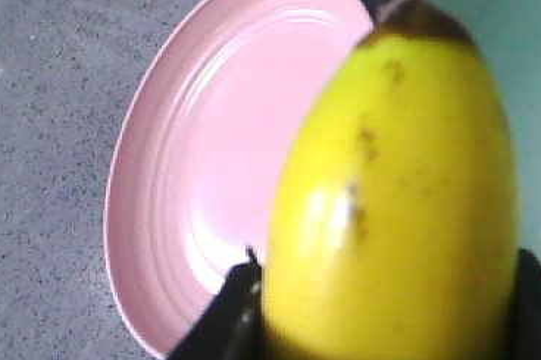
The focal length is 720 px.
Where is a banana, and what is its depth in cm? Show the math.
Position in the image: (390, 274)
Edges: (269, 237), (515, 244)
Span in the image = √((515 - 269)² + (244 - 237)²) = 246 px
Physical span ≈ 3.0 cm
Distance = focal length × physical span / span in the image = 720 × 3.0 / 246 = 8.8 cm
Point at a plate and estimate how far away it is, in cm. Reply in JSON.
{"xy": [225, 94], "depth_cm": 39.6}
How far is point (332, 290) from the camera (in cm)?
8.1
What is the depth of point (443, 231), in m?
0.082
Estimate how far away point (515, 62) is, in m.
0.215
